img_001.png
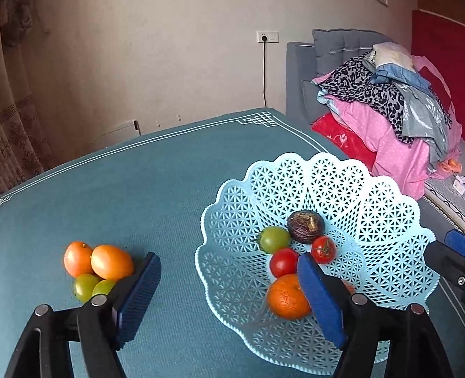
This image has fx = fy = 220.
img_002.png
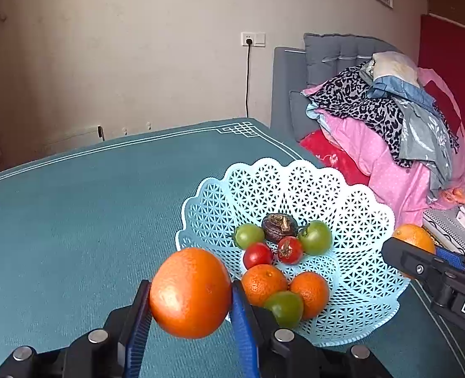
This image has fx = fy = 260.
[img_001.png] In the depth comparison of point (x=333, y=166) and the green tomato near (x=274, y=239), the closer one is the green tomato near (x=274, y=239).
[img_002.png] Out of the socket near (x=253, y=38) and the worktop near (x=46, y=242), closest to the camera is the worktop.
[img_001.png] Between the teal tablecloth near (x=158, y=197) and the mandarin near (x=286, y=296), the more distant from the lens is the teal tablecloth.
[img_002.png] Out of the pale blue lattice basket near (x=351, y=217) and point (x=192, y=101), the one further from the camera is point (x=192, y=101).
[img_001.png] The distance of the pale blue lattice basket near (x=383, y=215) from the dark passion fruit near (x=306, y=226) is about 9.3 cm.
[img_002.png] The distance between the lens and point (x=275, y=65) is 156.6 cm.
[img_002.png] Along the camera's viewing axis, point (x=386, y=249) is 15.3 cm out.
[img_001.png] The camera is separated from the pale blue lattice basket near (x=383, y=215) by 19.5 cm.
